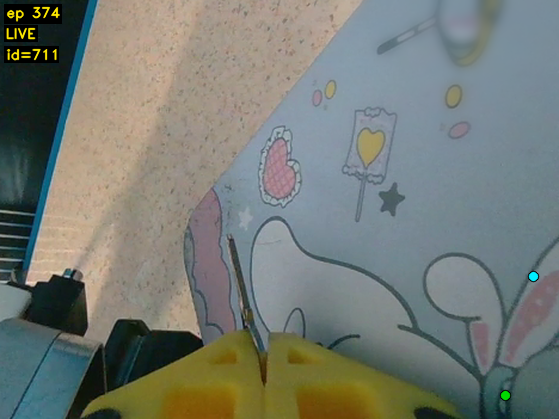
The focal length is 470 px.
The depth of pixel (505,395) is 8 cm.
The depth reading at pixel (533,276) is 8 cm.
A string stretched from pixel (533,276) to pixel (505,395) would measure 2 cm.
